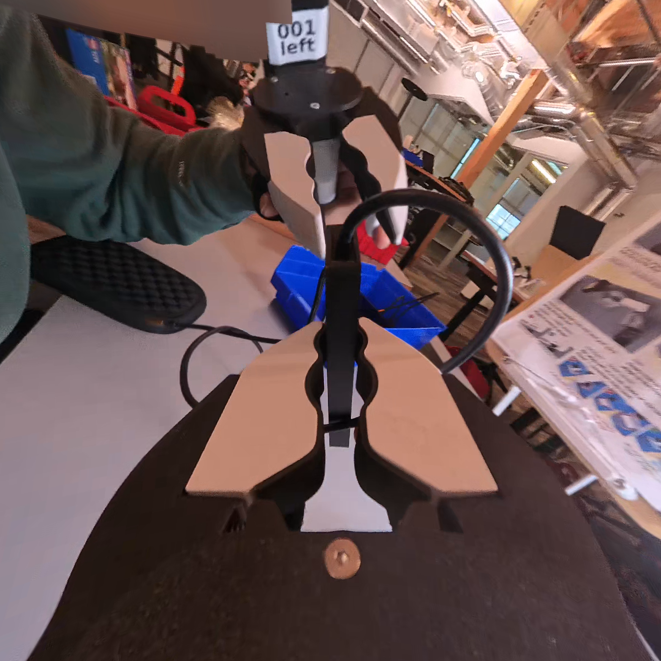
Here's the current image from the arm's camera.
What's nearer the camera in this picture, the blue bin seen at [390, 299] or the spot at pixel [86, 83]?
The spot at pixel [86, 83].
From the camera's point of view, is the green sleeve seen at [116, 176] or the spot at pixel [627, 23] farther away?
The spot at pixel [627, 23].
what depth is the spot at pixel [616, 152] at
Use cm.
365.7 cm.
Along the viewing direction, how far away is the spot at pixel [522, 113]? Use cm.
397.1 cm.
